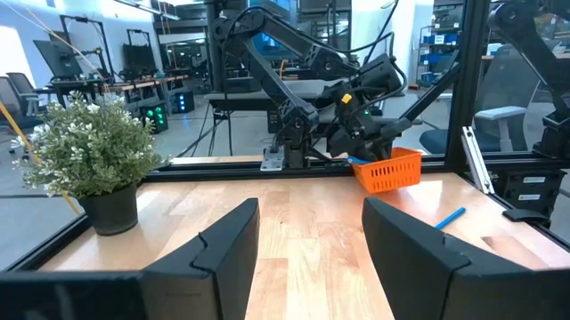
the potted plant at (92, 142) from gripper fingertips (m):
0.39
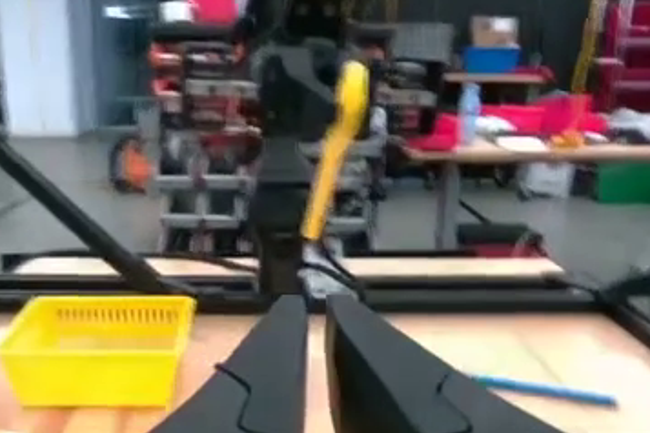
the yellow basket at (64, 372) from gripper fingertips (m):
0.41
